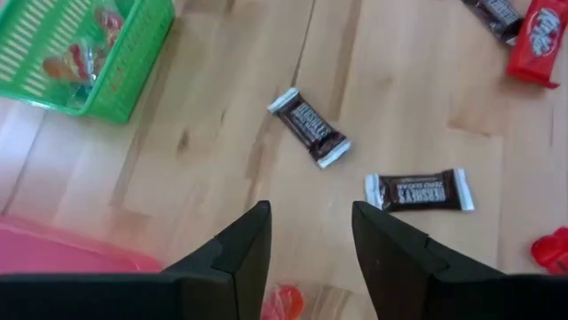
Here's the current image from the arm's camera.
1. Project the fingertip-to-green basket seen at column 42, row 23 vector onto the approach axis: how long is it in centimetres? Round it. Just the number.
18
2. Which way to the green basket from the tool tip, left or right?
left
